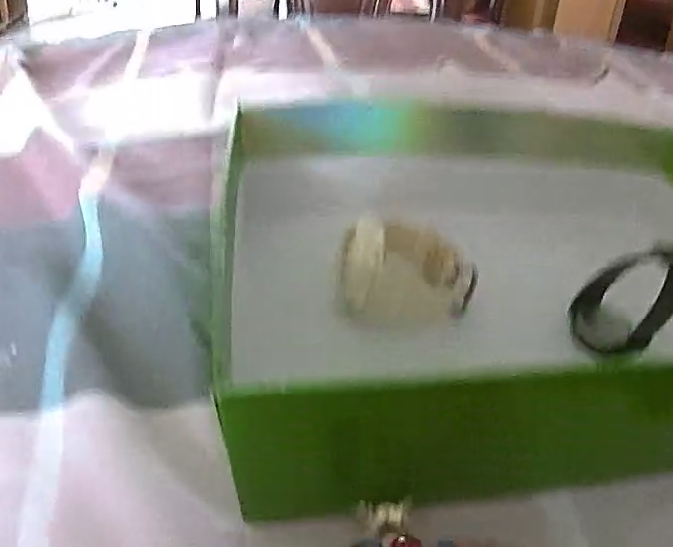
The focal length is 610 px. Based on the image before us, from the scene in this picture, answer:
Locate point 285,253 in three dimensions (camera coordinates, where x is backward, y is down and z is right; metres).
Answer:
(-0.329, -0.011, -0.028)

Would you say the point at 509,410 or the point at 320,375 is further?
the point at 320,375

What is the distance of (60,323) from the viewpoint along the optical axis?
288mm

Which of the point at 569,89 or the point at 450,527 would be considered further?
the point at 569,89

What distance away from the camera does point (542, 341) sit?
0.28 meters

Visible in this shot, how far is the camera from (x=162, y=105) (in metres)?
0.51

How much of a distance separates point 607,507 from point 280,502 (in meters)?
0.13

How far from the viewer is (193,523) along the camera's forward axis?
0.666ft

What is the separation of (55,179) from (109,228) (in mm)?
94

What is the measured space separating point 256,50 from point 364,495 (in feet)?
1.80

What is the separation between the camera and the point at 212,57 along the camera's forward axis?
0.62m

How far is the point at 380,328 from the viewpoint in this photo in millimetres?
284

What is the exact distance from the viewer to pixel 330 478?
191mm

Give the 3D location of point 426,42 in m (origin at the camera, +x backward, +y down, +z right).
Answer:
(-0.687, -0.281, 0.098)

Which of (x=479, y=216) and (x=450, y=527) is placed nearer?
(x=450, y=527)

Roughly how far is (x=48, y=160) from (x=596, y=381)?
40.8 cm

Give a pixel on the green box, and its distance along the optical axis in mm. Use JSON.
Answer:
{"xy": [533, 429], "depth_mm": 187}

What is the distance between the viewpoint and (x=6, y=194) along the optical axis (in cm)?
39.7
